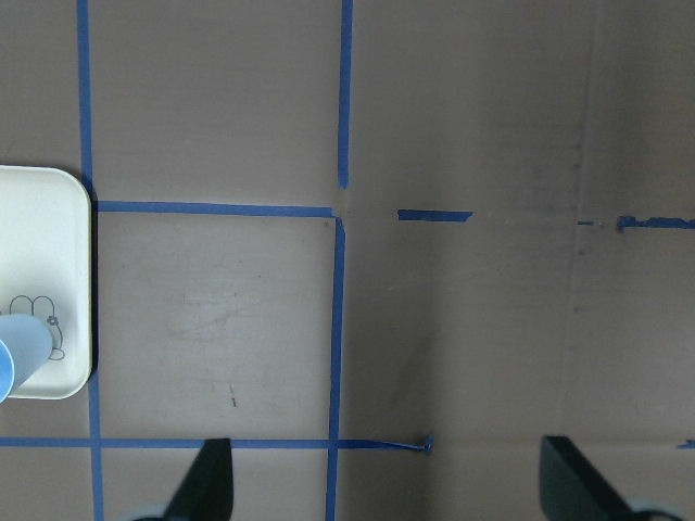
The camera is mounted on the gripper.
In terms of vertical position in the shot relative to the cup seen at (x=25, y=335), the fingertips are further down.
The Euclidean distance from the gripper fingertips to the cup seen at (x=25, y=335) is 40.9cm.
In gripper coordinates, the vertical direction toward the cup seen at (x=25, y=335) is down.
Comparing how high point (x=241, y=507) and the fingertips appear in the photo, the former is lower.
